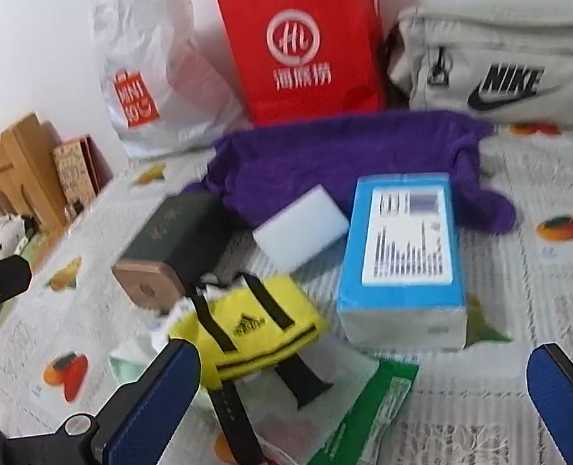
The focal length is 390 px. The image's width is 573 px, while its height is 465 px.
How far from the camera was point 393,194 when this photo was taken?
337 mm

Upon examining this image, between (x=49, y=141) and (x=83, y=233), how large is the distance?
623 mm

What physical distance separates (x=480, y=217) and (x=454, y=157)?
0.094 meters

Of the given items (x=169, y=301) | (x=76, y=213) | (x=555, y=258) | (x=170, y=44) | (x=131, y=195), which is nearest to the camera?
(x=555, y=258)

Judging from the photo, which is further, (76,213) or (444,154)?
(76,213)

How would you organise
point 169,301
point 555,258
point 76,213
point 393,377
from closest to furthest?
point 393,377
point 555,258
point 169,301
point 76,213

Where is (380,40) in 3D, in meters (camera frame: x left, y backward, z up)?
(-0.141, -0.565, 0.313)

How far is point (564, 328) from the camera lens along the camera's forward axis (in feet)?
0.797

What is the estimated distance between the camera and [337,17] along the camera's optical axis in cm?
50.2

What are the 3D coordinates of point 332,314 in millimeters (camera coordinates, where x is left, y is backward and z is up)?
(-39, -330, -71)

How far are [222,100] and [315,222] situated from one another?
0.385 meters

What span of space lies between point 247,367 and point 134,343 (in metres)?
0.132

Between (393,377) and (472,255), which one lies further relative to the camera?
(472,255)

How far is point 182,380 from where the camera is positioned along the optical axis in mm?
101

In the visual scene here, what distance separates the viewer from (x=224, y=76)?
71.6cm

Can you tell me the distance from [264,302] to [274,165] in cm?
29.8

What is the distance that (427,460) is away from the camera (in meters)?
0.211

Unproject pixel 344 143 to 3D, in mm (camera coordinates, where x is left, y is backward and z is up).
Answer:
(-81, -548, 128)

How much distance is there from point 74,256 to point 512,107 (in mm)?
676

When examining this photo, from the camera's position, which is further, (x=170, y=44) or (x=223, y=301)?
(x=170, y=44)

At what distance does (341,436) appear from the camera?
23.4 cm

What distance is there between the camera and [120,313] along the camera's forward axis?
401 mm

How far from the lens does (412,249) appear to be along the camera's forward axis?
0.279 meters
